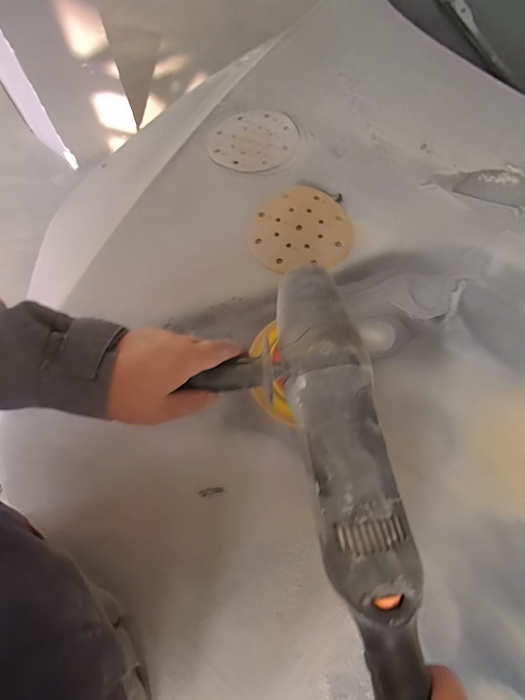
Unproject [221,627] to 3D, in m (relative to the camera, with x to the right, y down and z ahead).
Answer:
(-0.041, 0.279, 0.348)

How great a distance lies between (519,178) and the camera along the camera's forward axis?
1.635 feet

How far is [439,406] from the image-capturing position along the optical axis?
393mm

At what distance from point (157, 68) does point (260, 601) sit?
8.690 feet

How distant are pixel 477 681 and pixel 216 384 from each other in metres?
0.36

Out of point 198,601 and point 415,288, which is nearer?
point 198,601

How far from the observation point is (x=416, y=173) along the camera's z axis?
51.4 centimetres

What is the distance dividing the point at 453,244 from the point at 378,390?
0.762 ft

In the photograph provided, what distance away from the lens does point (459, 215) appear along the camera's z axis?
0.48 m

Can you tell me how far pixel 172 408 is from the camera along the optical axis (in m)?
0.28

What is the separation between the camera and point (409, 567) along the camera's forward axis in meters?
0.23

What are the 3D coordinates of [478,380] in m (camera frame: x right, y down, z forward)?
(0.247, 0.035, 0.399)

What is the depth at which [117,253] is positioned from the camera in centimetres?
53.4

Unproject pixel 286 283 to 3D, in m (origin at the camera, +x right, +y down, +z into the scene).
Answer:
(0.022, -0.063, 0.331)

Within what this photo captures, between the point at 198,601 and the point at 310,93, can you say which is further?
the point at 310,93

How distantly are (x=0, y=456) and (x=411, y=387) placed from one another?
20.42 inches

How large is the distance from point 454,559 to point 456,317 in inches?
10.50

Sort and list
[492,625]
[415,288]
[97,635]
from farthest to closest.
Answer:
[415,288] > [492,625] > [97,635]

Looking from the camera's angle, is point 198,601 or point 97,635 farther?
point 198,601

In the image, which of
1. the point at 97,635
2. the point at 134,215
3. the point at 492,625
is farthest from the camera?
the point at 134,215

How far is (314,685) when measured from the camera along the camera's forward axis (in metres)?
0.33

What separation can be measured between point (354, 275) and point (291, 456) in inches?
9.52

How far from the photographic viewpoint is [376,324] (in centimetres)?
42.6
